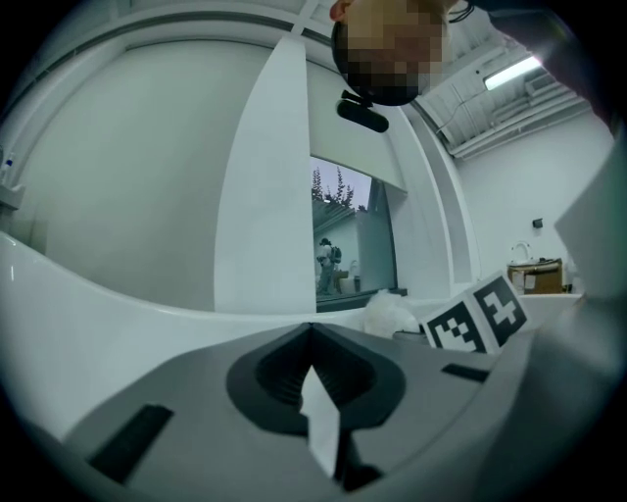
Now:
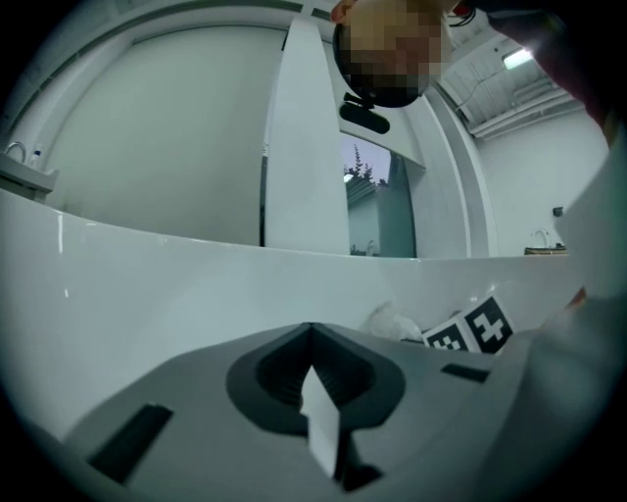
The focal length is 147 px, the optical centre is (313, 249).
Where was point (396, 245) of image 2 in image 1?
[376, 270]
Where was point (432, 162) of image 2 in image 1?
[413, 185]
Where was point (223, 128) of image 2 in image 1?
[190, 149]
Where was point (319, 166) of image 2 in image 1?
[282, 200]
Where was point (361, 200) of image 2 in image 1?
[340, 223]
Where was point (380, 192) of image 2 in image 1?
[359, 217]
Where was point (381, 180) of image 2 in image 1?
[360, 207]
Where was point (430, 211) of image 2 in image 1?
[411, 236]
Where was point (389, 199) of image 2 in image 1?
[369, 225]
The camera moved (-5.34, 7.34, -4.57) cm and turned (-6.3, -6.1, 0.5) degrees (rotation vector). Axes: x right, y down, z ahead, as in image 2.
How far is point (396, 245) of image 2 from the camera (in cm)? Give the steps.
Match in image 1: (376, 270)
Lens distortion: small
Without the rotation = (376, 270) rotated by (6.3, 6.1, -0.5) degrees = (395, 254)
Shift in y = 254 - 245 = 9 px, too small to triangulate
Estimated depth ≈ 95.5 cm
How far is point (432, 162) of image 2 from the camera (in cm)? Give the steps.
Match in image 1: (413, 185)
Lens distortion: too large to triangulate
Estimated depth ≈ 76.2 cm
